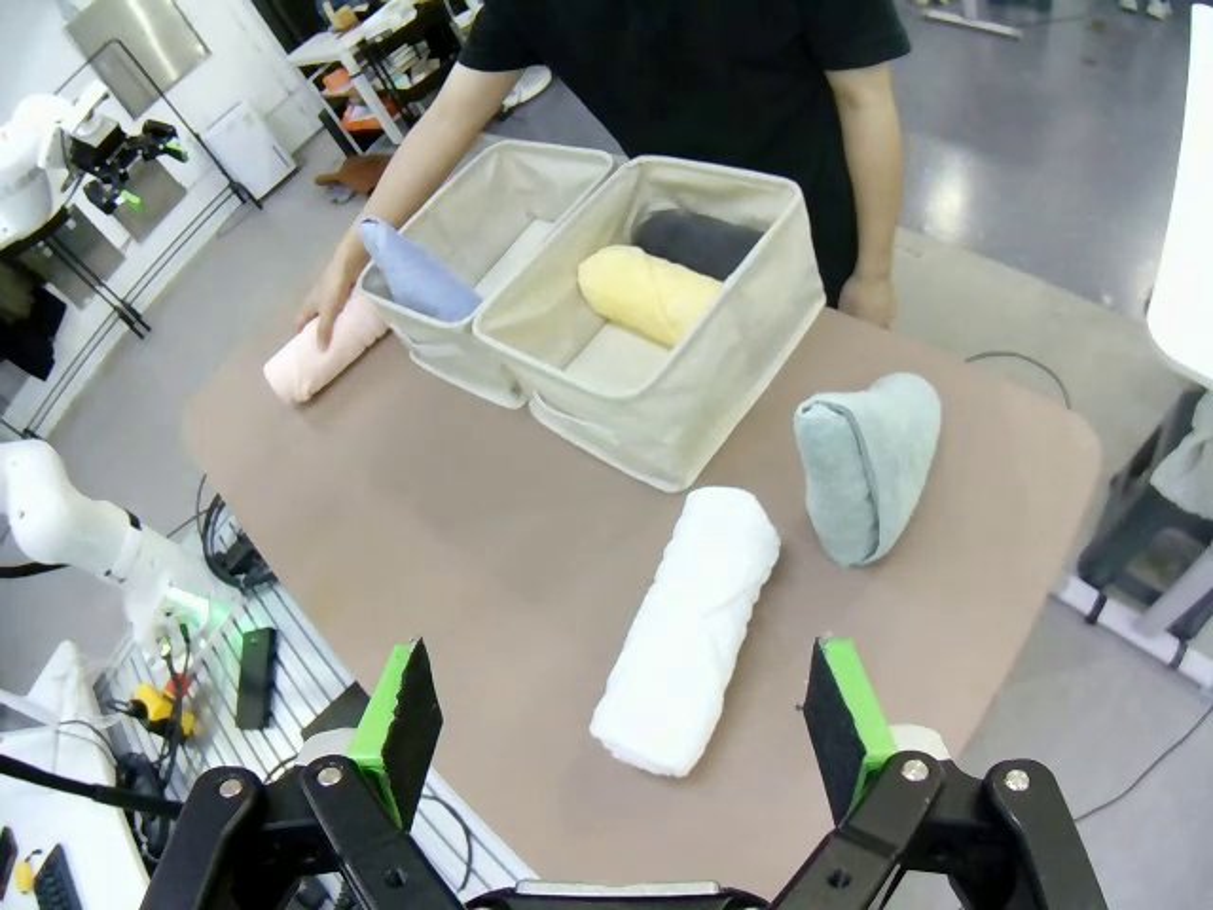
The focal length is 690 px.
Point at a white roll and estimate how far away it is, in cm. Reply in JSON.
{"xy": [658, 709], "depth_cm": 46.3}
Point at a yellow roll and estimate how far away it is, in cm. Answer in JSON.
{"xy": [633, 289], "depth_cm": 68.0}
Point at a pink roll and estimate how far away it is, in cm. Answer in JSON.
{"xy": [300, 368], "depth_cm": 85.9}
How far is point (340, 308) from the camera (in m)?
0.87
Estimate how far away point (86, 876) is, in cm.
70.2
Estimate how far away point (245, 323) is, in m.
2.84
